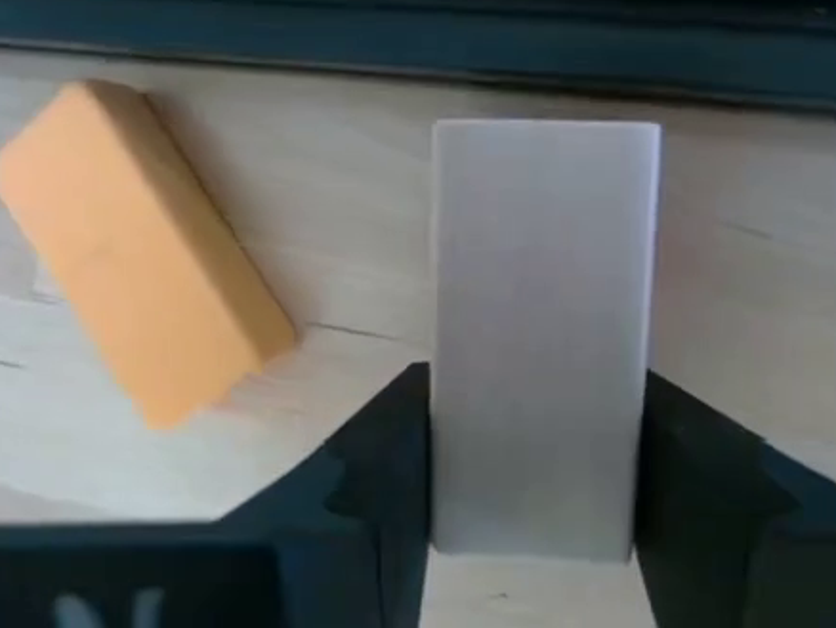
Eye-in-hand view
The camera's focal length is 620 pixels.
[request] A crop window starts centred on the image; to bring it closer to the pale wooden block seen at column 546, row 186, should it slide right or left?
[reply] right
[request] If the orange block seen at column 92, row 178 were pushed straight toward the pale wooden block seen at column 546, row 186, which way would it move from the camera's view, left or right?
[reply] right
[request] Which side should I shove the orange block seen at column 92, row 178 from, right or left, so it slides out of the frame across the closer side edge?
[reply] right
